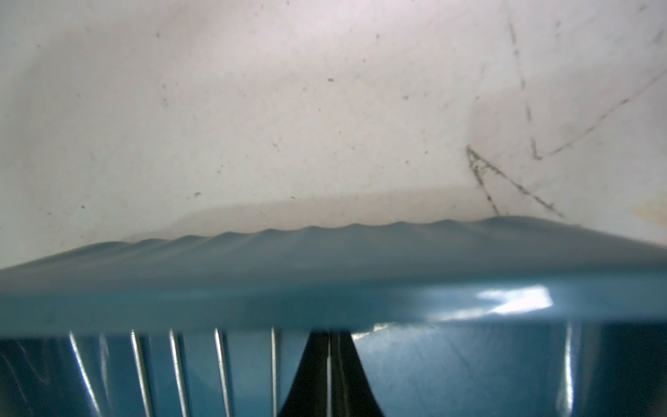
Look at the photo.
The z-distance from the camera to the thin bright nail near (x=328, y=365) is 7.7 cm.
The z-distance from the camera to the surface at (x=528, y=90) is 7.8 cm.
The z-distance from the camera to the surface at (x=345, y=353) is 7.6 cm.
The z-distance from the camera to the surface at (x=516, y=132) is 8.1 cm.
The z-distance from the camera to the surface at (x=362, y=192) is 8.9 cm.
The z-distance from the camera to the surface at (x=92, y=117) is 9.2 cm.
